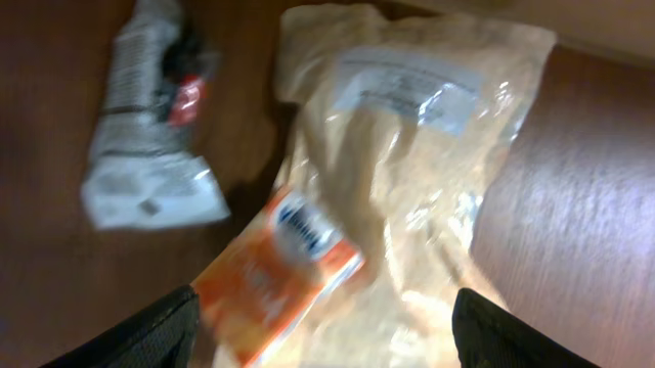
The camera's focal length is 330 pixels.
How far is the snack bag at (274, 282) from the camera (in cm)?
15.2
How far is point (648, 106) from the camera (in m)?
0.206
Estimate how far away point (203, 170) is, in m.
0.174
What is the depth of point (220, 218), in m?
0.195
